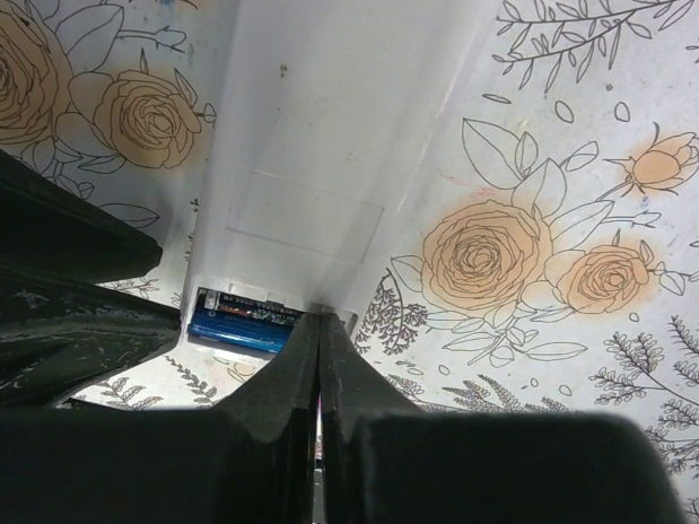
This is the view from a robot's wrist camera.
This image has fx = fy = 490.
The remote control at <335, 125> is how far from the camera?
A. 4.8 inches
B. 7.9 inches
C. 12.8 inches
A.
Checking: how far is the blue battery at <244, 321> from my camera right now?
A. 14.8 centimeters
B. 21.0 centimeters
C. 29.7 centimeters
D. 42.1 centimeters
A.
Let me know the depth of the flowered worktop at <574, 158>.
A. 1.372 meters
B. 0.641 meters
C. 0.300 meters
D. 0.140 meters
D.
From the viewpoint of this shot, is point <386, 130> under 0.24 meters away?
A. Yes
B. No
A.
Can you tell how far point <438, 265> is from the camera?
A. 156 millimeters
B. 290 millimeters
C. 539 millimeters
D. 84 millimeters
A.
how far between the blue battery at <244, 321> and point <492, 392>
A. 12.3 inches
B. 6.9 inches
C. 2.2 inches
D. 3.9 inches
D.
